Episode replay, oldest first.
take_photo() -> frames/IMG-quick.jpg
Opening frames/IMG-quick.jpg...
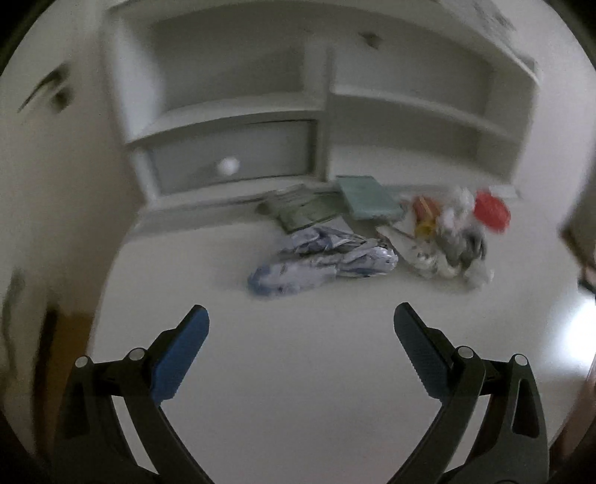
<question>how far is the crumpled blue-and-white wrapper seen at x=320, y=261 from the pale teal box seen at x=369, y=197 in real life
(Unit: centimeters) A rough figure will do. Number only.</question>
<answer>11</answer>
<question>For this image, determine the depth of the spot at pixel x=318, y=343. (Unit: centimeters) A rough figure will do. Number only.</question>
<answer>15</answer>
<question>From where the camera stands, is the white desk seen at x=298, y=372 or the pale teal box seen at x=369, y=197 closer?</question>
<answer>white desk</answer>
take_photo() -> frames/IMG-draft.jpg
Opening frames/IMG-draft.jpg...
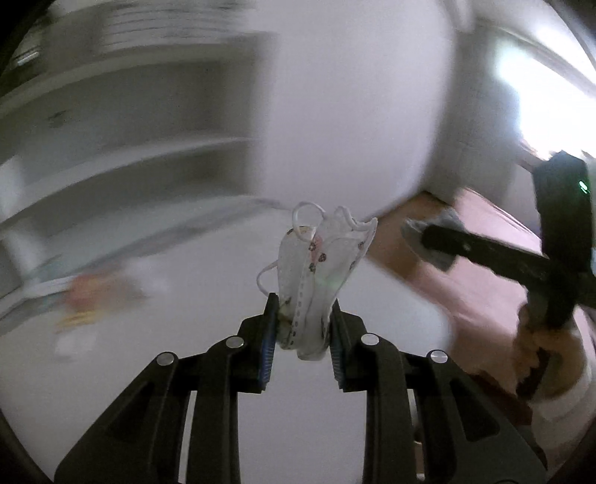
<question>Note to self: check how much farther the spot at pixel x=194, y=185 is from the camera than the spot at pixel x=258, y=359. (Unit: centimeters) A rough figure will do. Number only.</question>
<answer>37</answer>
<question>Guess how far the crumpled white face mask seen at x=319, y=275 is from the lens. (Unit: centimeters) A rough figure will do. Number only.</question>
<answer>9</answer>
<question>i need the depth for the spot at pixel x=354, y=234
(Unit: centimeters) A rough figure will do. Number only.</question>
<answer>9</answer>
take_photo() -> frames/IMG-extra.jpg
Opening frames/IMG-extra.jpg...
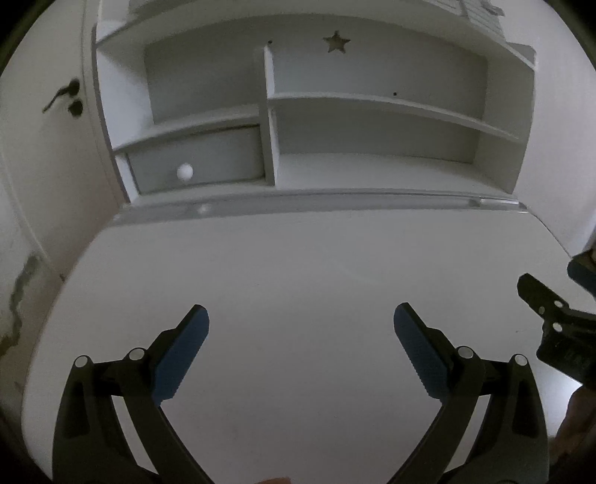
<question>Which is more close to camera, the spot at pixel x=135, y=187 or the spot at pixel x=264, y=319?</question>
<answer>spot at pixel x=264, y=319</answer>
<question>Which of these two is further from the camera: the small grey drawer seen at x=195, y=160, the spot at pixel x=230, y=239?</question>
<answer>small grey drawer seen at x=195, y=160</answer>
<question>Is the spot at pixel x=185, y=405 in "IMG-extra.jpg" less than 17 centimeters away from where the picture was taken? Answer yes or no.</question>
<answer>yes</answer>
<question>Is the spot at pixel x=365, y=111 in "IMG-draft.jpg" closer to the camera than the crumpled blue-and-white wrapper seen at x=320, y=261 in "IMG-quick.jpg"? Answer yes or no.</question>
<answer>no</answer>
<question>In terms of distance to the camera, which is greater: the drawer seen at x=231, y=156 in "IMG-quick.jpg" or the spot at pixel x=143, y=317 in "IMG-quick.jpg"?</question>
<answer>drawer seen at x=231, y=156 in "IMG-quick.jpg"</answer>
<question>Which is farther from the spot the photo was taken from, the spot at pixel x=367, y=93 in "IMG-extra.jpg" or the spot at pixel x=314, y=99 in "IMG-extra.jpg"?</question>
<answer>spot at pixel x=367, y=93 in "IMG-extra.jpg"</answer>
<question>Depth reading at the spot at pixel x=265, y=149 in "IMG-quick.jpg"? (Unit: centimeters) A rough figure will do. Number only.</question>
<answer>26</answer>
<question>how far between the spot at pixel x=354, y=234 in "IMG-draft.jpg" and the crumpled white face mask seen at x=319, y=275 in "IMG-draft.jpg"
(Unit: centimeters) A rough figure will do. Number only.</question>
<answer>2</answer>
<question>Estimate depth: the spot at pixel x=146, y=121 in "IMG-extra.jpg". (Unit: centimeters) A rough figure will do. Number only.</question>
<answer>31</answer>
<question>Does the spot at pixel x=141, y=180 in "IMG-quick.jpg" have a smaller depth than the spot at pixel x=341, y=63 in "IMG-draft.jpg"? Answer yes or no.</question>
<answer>yes</answer>
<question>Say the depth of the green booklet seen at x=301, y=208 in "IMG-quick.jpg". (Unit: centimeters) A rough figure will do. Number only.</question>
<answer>26</answer>
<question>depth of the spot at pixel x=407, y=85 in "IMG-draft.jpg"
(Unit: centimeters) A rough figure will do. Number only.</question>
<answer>94</answer>
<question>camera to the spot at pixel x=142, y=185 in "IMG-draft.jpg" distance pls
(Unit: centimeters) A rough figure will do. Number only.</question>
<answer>39</answer>
